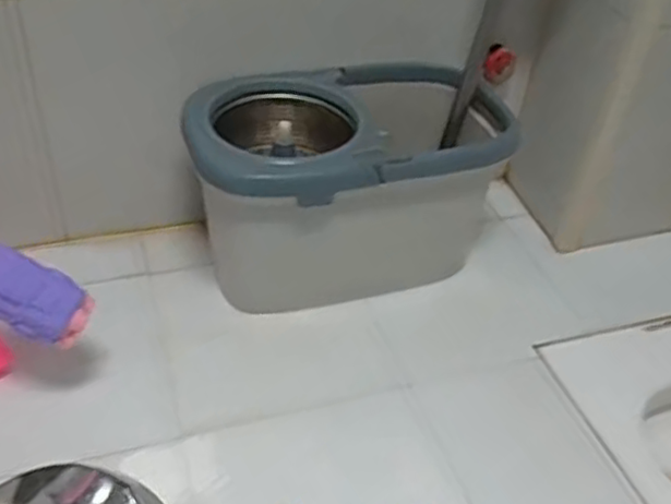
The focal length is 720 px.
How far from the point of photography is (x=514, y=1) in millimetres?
1078

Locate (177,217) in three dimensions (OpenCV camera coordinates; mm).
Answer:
(-279, -61, 1275)

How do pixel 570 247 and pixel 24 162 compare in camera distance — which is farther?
pixel 570 247

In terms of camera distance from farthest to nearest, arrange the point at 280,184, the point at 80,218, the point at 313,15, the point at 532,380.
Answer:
the point at 80,218 → the point at 313,15 → the point at 532,380 → the point at 280,184

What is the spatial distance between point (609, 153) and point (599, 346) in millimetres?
371

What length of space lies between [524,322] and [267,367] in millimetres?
368

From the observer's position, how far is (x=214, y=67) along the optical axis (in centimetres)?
115.9

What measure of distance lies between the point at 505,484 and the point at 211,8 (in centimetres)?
80.2

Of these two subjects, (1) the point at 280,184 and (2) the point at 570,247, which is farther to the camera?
(2) the point at 570,247

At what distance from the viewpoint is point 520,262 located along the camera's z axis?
3.683ft

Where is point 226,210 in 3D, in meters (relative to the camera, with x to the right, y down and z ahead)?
(-0.149, -0.058, 0.991)

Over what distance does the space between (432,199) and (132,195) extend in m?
0.547

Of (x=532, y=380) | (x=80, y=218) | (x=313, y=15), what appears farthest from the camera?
(x=80, y=218)

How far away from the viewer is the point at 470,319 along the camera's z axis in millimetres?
1031

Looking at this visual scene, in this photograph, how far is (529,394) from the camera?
0.945 m

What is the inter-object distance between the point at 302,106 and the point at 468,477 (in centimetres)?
53.6

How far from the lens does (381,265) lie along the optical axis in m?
1.040

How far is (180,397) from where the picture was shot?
2.997 ft

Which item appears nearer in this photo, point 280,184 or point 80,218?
point 280,184

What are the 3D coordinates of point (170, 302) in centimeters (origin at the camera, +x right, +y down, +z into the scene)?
(-23.3, 7.2, 102.5)

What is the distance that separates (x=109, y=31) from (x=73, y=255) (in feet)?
1.180

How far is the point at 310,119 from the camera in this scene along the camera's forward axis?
1.017 m

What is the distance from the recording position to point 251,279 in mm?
1021
